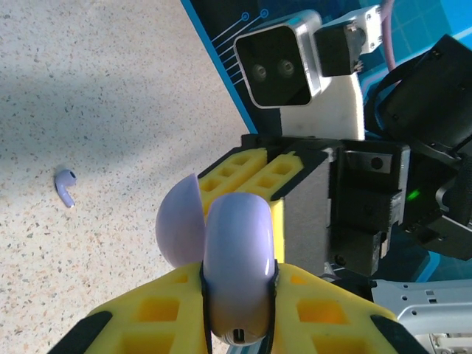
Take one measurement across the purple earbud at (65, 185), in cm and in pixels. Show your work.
Actual span ≈ 3.0 cm
Endpoints: (65, 169), (65, 204)
Span in pixels = 204 - 169 = 35 px
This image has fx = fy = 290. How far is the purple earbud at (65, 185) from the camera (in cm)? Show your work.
Distance from the camera = focal length * actual span / span in pixels = 290 * 3.0 / 35 = 24.9 cm
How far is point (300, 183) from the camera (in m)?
0.12
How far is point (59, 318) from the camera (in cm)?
21.2
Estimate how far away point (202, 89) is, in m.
0.53
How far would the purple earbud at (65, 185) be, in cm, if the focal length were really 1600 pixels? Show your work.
Distance from the camera = focal length * actual span / span in pixels = 1600 * 3.0 / 35 = 137.1 cm
